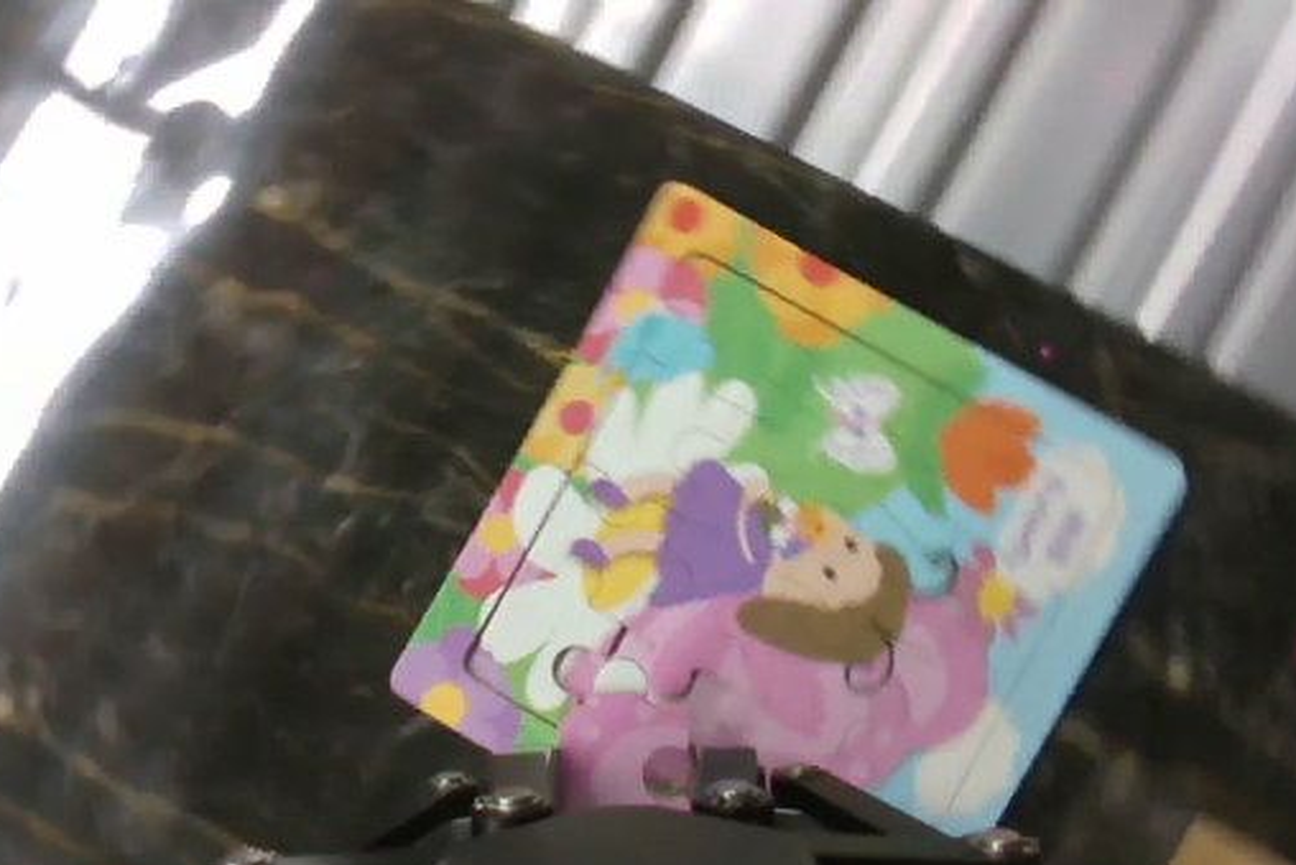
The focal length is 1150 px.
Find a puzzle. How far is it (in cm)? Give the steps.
Location: (815, 539)
Endpoints: (526, 437), (1050, 728)
Span in pixels = √((1050 - 526)² + (728 - 437)²) = 599 px
Actual span ≈ 15.0 cm
Depth = focal length × actual span / span in pixels = 1150 × 15.0 / 599 = 28.8 cm
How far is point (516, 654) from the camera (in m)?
0.289
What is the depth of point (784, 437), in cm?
29.0
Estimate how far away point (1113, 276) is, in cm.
30.0
